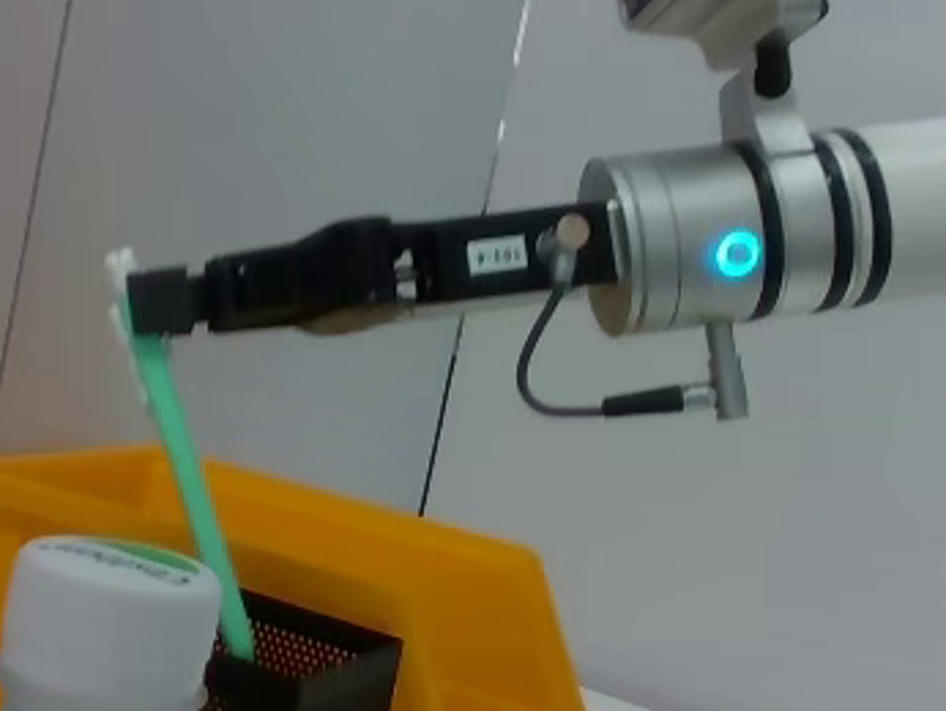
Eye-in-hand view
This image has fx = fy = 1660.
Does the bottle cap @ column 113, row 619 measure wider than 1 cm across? yes
